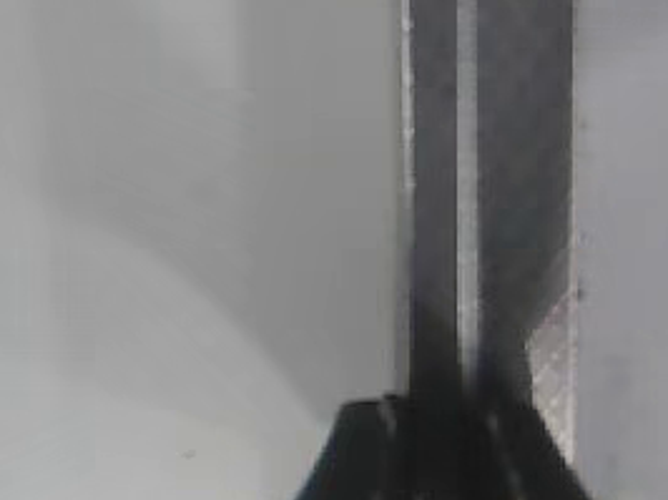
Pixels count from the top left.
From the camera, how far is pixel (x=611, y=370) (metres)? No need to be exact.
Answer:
I'd say 0.13 metres.
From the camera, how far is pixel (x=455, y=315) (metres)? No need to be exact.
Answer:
I'd say 0.11 metres.
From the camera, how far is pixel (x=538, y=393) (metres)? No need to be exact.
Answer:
I'd say 0.11 metres.
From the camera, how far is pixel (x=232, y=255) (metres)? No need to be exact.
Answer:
I'd say 0.13 metres.
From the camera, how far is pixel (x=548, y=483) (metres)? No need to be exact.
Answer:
I'd say 0.10 metres.
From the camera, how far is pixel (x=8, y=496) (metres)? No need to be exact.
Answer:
I'd say 0.14 metres.
